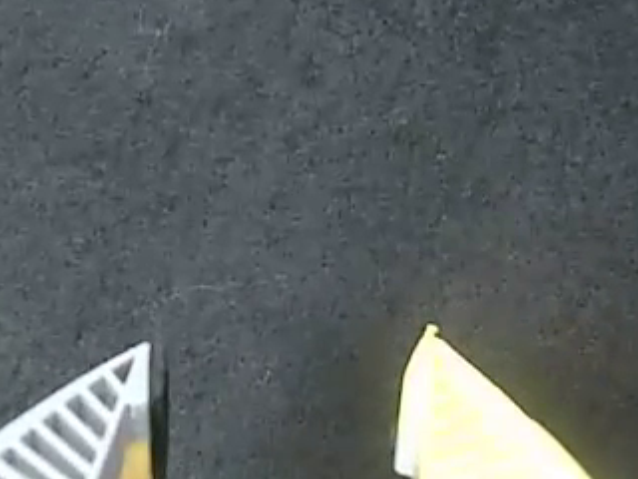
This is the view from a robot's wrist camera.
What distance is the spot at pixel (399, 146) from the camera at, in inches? The depth is 7.3 inches.
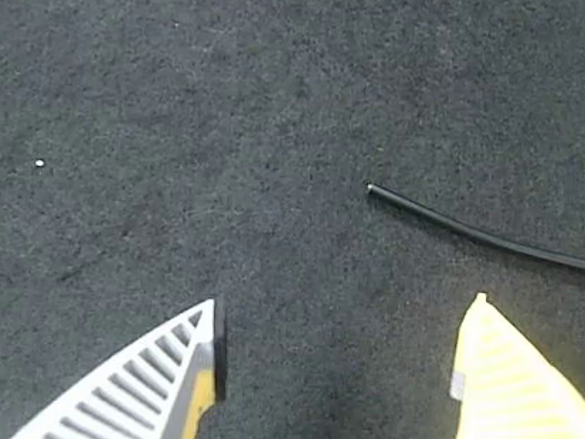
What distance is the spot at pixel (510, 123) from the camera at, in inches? The depth is 8.2 inches.
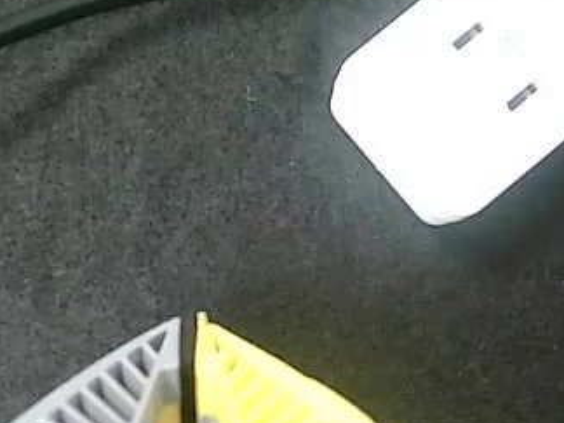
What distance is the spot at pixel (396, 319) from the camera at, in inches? The depth is 5.3 inches.
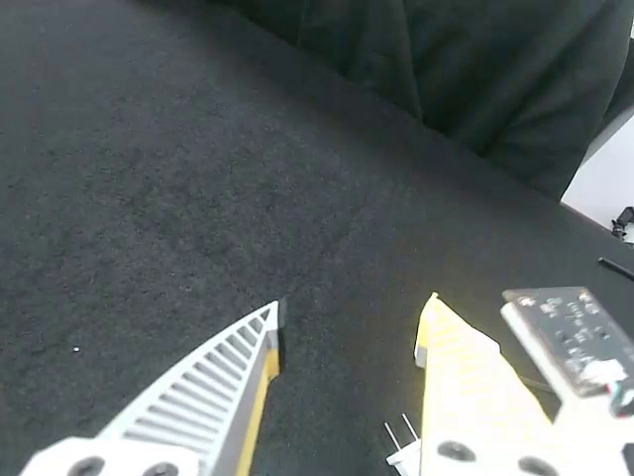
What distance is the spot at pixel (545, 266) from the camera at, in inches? The depth is 14.5 inches.
